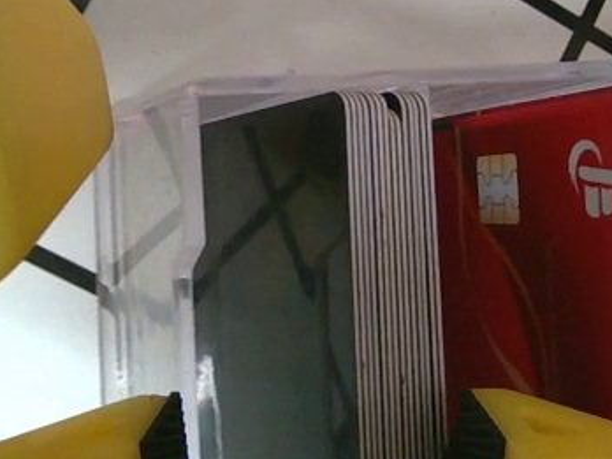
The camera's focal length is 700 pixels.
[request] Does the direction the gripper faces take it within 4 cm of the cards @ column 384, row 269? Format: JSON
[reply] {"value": true}
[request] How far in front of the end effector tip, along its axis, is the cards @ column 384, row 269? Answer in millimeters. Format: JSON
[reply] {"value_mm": 7}
